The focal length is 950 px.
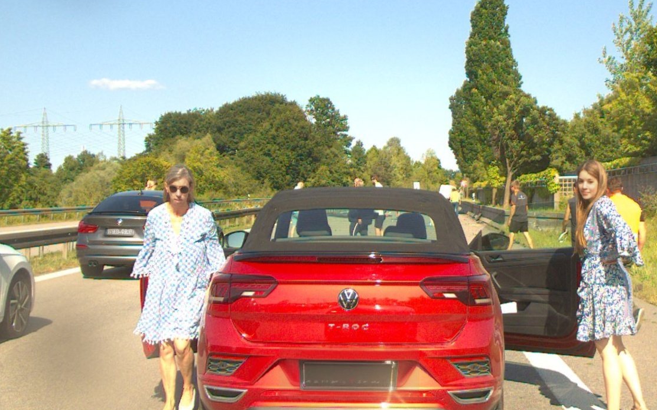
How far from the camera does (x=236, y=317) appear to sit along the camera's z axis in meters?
5.17

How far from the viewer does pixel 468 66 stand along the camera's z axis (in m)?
62.4

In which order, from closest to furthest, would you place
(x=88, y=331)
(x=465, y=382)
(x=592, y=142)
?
1. (x=465, y=382)
2. (x=88, y=331)
3. (x=592, y=142)

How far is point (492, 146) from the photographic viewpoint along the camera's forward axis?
52.1m

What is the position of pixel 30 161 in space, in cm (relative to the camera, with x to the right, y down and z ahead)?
(-2156, -306, 7159)

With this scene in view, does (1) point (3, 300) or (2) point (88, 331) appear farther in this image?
(2) point (88, 331)

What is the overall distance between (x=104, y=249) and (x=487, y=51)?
4845 cm

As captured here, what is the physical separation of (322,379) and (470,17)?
59913 millimetres

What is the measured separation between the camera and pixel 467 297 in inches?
200

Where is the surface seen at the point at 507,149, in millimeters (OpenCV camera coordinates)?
(9924, -2944, 52435)

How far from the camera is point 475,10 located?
206 feet

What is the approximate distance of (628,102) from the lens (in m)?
37.2

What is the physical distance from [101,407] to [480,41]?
5713 centimetres

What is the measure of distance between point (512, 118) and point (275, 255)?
157ft

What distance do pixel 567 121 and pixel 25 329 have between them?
148ft

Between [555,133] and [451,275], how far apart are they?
1876 inches

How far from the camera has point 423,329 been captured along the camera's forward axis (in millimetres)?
5047

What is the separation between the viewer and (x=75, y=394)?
7409mm

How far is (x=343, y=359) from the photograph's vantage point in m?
5.06

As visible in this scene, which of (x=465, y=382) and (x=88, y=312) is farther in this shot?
(x=88, y=312)

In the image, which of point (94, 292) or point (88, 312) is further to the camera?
point (94, 292)

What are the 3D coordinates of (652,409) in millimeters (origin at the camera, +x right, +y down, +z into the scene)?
(2199, 1325, 6337)

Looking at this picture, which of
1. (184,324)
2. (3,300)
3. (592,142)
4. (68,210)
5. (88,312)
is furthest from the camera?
(68,210)
